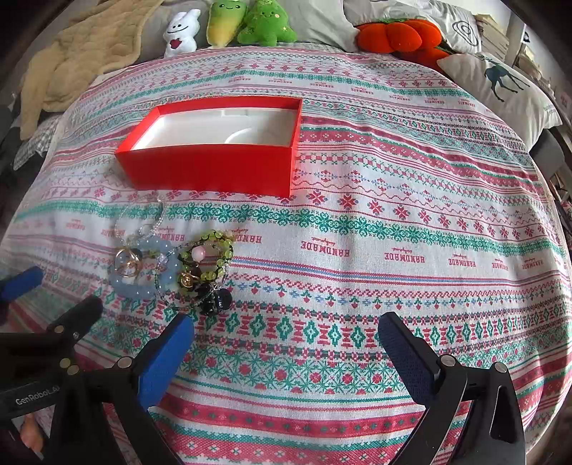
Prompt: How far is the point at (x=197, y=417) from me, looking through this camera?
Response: About 10.5 cm

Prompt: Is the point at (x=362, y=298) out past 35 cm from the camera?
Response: Nope

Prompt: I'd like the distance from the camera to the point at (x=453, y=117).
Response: About 25.5 cm

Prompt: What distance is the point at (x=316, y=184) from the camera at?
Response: About 20.4 cm

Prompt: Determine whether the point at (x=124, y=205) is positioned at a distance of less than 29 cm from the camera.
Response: Yep

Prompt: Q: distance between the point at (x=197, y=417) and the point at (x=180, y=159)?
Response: About 20.1 cm

